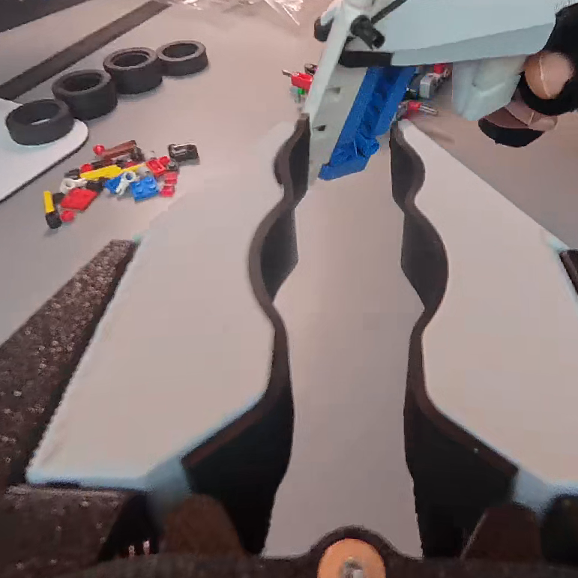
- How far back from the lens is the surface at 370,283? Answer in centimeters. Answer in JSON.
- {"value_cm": 32.0}
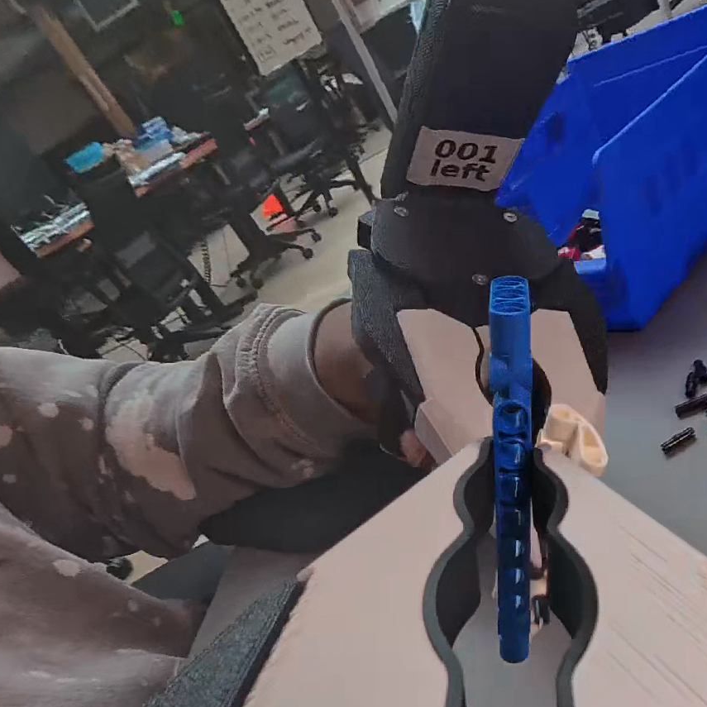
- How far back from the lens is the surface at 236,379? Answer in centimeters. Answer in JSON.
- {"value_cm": 38.8}
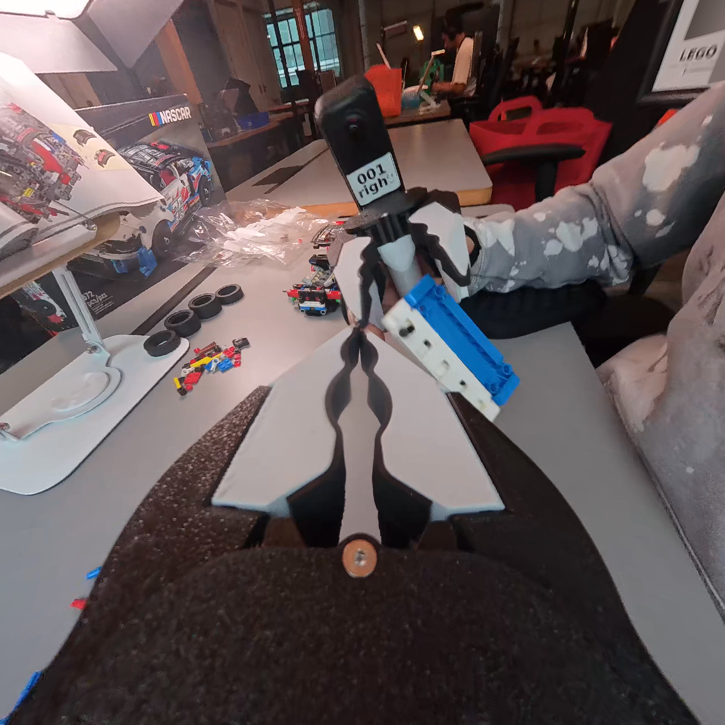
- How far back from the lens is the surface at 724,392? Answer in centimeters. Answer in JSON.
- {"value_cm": 17.6}
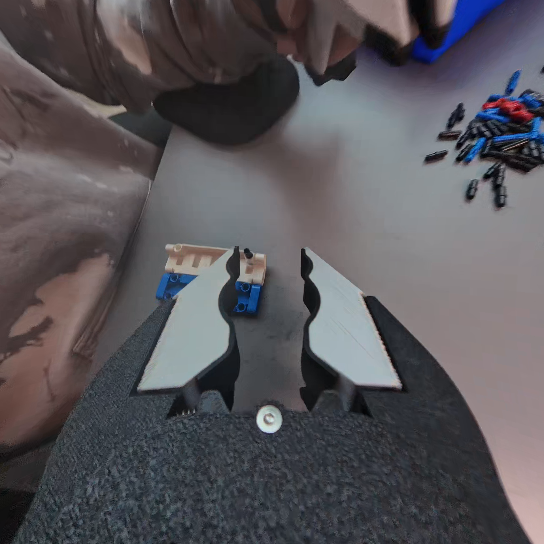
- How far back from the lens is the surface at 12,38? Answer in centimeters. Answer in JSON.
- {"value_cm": 21.7}
